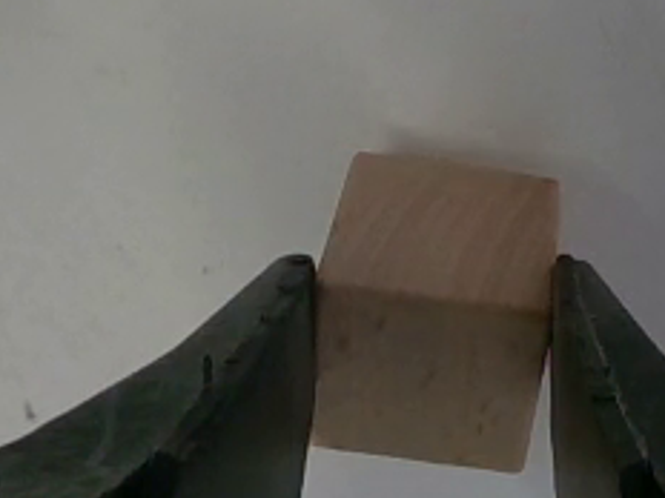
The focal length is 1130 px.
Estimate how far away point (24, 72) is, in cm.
16.7
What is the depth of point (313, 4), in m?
0.160
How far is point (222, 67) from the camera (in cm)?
16.5
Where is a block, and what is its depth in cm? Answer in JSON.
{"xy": [434, 321], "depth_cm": 14.7}
